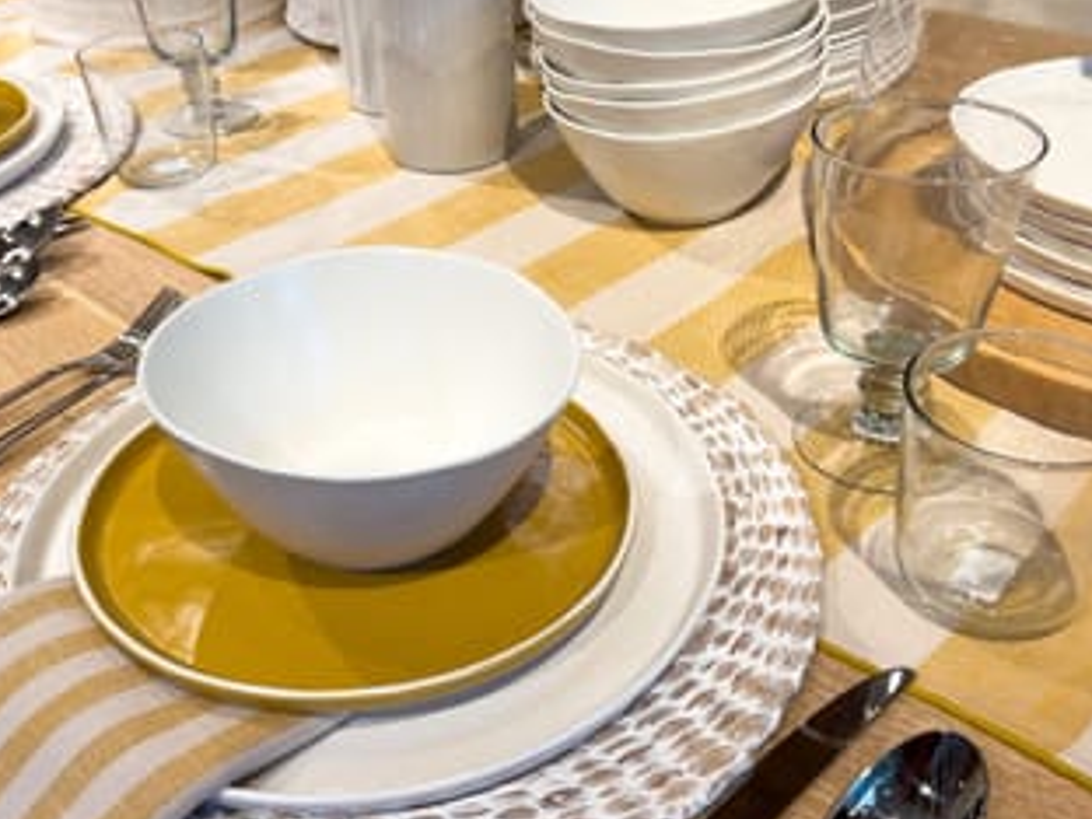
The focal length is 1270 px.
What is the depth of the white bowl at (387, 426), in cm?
51.6
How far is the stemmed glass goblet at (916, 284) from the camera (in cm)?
55.9
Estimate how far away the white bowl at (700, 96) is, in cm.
69.9
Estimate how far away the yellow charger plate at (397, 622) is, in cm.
44.2
